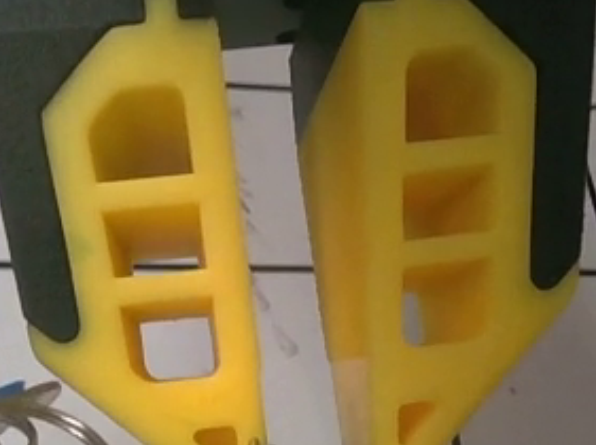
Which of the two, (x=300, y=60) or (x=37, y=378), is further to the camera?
(x=37, y=378)

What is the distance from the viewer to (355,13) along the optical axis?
0.318ft

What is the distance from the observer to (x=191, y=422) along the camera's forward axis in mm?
97

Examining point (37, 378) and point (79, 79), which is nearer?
point (79, 79)

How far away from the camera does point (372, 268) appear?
0.10m

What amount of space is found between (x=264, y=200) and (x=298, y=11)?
255 mm

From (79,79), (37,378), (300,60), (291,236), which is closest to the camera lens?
(79,79)

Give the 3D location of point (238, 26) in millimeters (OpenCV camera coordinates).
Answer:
(-10, -32, 140)

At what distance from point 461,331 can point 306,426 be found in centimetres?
24.8

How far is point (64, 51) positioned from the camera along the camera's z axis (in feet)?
0.29

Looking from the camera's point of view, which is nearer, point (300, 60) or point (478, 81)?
point (478, 81)

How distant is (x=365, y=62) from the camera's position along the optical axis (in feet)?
0.31

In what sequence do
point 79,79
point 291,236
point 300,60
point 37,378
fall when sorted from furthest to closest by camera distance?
point 291,236, point 37,378, point 300,60, point 79,79

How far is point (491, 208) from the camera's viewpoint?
0.328 feet

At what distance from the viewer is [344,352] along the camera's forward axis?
0.11 metres

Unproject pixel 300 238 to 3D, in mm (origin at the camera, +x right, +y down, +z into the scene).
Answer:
(0, 8, 386)

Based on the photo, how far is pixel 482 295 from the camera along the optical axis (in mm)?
103

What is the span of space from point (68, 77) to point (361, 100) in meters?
0.03

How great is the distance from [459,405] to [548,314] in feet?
0.05

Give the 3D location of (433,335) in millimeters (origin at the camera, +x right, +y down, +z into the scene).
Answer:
(18, 15, 114)

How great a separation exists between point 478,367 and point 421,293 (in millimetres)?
17

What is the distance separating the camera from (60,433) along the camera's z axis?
0.32 metres
